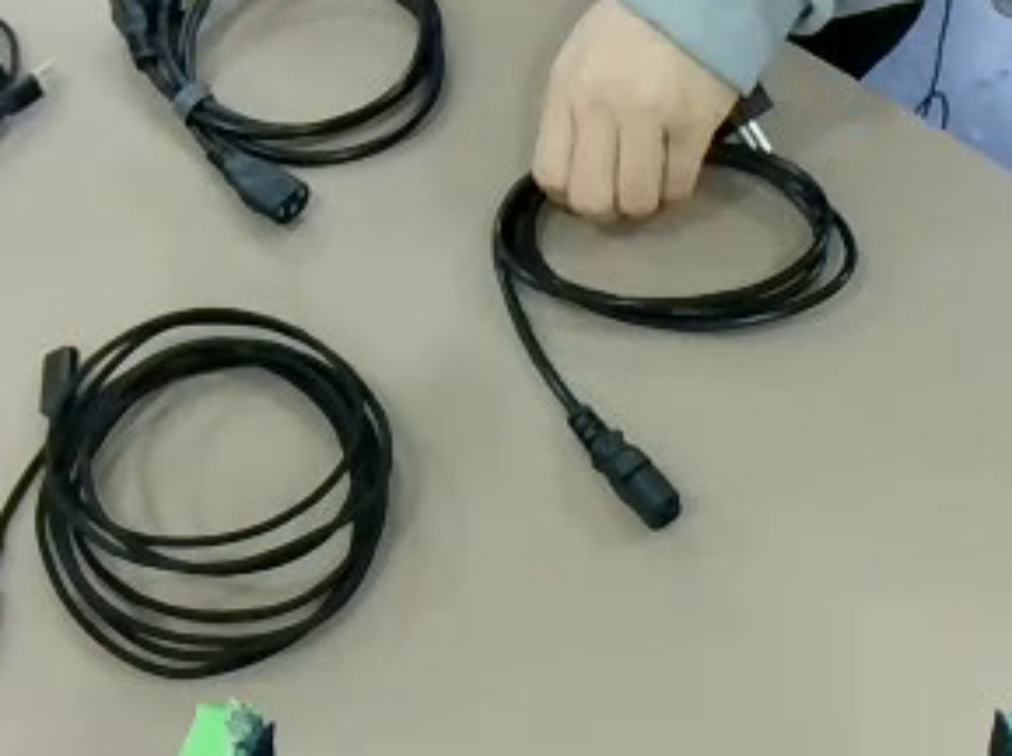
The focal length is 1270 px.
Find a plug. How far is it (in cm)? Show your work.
Location: (625, 467)
Opposite edges: (571, 415), (675, 519)
Size in the image = sqrt((675 - 571)**2 + (519 - 415)**2) = 147 px
True size ~ 6.2 cm
Distance = focal length * true size / size in the image = 1270 * 6.2 / 147 = 53.6 cm
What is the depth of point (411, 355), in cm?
56.2
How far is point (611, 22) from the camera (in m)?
0.56
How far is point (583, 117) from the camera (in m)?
0.56
